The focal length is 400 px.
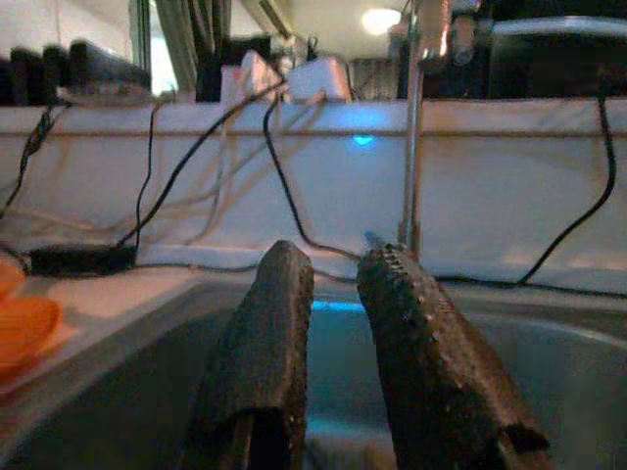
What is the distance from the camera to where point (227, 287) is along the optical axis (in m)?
0.492

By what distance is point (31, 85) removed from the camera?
0.656 metres

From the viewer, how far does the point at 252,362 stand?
2.39 inches

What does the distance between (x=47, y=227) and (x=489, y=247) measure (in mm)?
652

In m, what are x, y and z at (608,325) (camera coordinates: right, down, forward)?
(0.298, 0.097, 0.392)

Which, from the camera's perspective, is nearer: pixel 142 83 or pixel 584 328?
pixel 584 328

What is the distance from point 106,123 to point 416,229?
1.475 ft

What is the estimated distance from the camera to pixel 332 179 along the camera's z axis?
0.511 meters

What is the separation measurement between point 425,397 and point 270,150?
420 mm

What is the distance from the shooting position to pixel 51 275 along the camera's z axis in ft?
1.738

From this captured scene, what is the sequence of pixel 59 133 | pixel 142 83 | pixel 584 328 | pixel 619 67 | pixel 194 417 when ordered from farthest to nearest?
pixel 142 83 → pixel 59 133 → pixel 619 67 → pixel 584 328 → pixel 194 417

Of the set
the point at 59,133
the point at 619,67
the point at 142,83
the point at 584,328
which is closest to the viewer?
the point at 584,328

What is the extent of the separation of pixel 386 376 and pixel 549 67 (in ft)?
1.783

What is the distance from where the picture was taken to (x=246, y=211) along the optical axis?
0.548 meters

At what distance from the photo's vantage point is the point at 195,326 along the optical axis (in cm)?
41.1

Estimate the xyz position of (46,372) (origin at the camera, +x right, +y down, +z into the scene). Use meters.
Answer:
(-0.194, 0.105, 0.284)

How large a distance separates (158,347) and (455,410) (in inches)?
13.91

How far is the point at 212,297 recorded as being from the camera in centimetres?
46.2

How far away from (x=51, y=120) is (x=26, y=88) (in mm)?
162

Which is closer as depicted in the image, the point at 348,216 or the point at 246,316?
the point at 246,316

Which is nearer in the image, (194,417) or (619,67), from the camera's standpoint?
(194,417)

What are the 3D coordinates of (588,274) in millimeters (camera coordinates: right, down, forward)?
(338, 56, 477)

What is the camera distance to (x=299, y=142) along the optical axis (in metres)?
0.514
